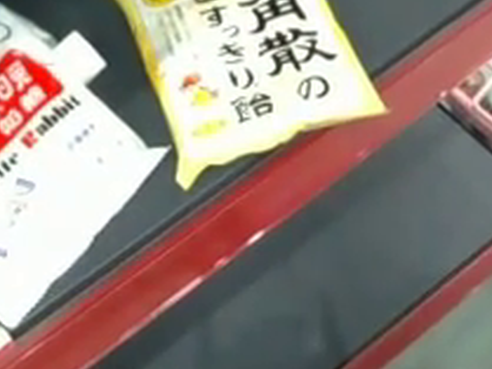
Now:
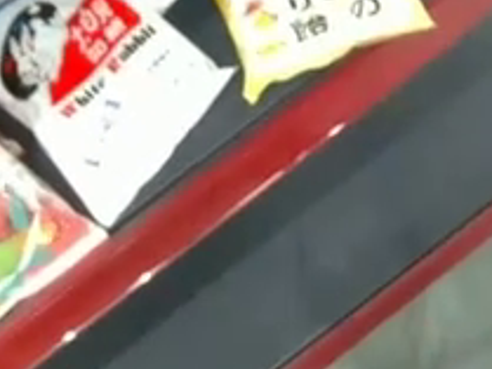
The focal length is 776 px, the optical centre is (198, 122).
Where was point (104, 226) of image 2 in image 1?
[7, 328]
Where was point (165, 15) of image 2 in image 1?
[90, 86]
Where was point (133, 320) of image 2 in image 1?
out of view
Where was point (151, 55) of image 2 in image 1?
[73, 129]
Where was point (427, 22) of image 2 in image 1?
[378, 107]
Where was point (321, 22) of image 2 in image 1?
[265, 101]
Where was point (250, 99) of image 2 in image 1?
[183, 184]
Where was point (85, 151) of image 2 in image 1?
out of view
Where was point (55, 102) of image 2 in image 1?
out of view
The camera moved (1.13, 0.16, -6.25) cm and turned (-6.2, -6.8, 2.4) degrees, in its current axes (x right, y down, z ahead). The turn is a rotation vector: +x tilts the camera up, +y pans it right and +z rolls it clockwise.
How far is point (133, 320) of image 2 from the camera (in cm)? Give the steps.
Same point in image 1: out of view, so can't triangulate
Depth by eye: about 90.1 cm
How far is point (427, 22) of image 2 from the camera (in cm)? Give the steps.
Same point in image 1: (378, 107)
Lens distortion: small
Without the rotation = (378, 107) rotated by (6.2, 6.8, -2.4) degrees = (478, 10)
Shift in x = 478 - 427 = 51 px
Pixels from centre = 478 - 198 = 280 px
Depth = (focal length * move right - pixels from centre * move ahead) / shift = (776 * 1.13 - 280 * (-6.25)) / 51 = (876.88 - (-1750)) / 51 = 2626.88 / 51 = 51.5 cm
